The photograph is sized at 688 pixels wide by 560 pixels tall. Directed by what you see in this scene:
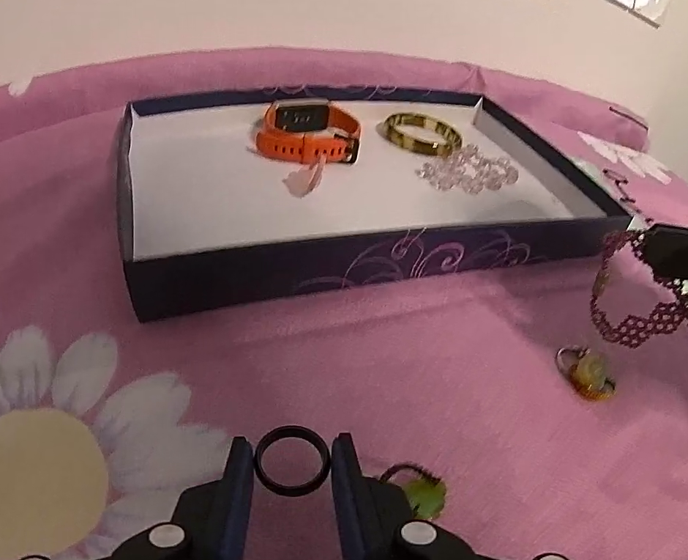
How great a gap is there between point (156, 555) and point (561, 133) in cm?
49.5

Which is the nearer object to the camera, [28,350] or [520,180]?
[28,350]

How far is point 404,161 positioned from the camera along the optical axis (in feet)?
0.995

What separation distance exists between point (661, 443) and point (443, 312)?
0.410 feet

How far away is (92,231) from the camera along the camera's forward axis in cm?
20.6

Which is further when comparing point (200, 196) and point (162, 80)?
point (162, 80)

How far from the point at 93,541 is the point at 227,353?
0.279ft

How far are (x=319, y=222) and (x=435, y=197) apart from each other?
8.4cm

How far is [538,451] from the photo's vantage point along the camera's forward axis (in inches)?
5.95

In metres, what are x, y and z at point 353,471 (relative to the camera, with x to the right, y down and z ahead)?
(0.003, 0.044, 0.098)

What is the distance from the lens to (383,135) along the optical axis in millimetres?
331

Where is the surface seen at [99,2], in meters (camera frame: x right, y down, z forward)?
(-0.192, -0.242, 0.284)

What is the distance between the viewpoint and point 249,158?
0.274 meters

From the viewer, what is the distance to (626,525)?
0.129 metres

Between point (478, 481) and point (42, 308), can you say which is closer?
point (478, 481)

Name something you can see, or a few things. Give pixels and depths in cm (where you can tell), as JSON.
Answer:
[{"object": "purple box", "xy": [359, 276], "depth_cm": 19.8}, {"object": "plain black ring", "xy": [293, 469]}, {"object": "dark-red beaded bracelet", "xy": [640, 295]}]

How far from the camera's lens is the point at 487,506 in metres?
0.132

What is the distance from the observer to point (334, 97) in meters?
0.330
